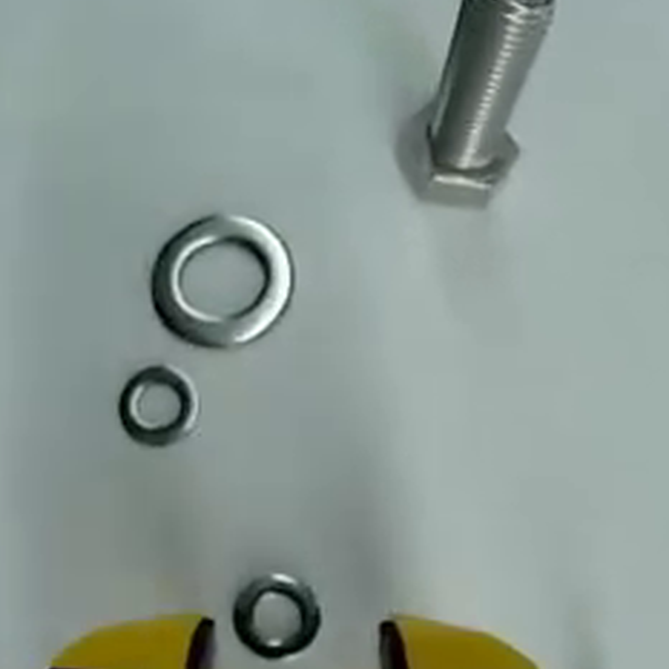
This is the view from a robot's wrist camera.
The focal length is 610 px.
The large washer at (219, 279) sits 0.150 m from the camera.
The real-world width of the small washer at (159, 409) is close to 0.019 m.
